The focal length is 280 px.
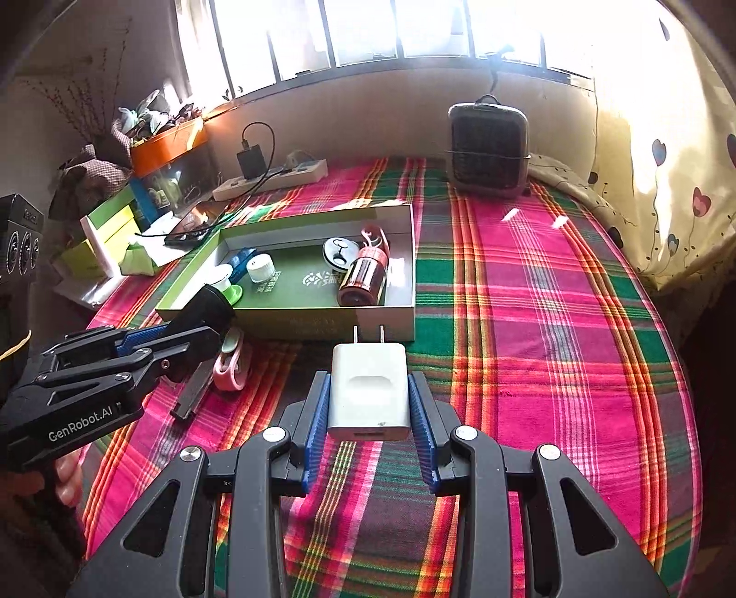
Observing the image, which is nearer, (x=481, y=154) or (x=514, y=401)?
(x=514, y=401)

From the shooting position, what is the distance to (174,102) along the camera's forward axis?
461mm

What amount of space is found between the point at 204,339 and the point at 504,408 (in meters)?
0.181

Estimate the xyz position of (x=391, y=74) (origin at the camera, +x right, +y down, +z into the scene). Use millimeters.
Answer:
(49, -454, 409)

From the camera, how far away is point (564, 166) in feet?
1.290

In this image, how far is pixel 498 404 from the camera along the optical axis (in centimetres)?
15.6

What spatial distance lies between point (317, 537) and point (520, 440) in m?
0.128

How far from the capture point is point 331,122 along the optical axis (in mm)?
511

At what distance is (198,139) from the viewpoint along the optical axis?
0.536 metres

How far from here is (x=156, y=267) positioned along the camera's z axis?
13.70 inches

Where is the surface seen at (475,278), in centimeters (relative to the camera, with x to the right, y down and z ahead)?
(9.9, -2.7, 24.0)

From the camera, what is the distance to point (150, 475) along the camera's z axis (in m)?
0.139

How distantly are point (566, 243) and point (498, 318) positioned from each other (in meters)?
0.163

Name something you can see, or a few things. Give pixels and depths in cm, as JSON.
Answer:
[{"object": "pink clip", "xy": [229, 364], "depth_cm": 18.9}, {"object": "white wall charger", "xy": [369, 391], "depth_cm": 10.9}, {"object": "plaid cloth", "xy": [552, 322], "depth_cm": 19.0}]

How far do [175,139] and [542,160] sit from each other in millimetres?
794

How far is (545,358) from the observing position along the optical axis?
171 mm

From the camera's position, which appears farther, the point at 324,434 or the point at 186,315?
the point at 186,315

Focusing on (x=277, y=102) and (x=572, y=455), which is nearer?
(x=572, y=455)
